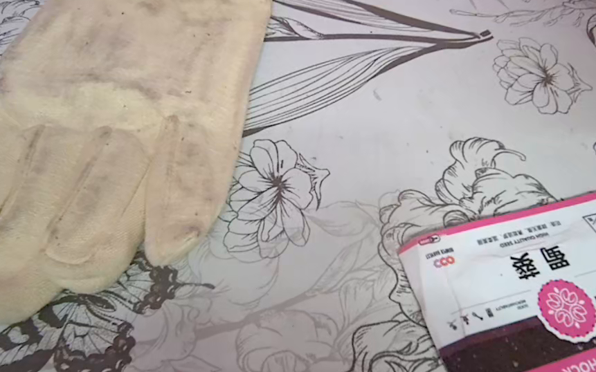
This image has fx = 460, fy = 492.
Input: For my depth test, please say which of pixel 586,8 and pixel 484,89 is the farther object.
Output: That would be pixel 586,8.
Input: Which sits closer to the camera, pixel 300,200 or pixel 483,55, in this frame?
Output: Pixel 300,200, it seems.
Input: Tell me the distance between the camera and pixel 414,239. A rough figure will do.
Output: Looks like 20 cm.
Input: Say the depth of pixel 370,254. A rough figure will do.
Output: 20 cm or so.
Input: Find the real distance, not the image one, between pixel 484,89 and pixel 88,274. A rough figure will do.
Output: Close to 22 cm.
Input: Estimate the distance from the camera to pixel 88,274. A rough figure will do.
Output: 19 cm.
